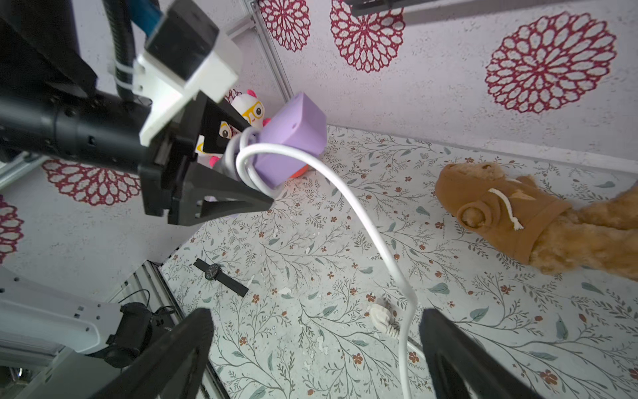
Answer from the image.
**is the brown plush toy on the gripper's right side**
Yes

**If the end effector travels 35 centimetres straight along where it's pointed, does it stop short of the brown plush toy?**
No

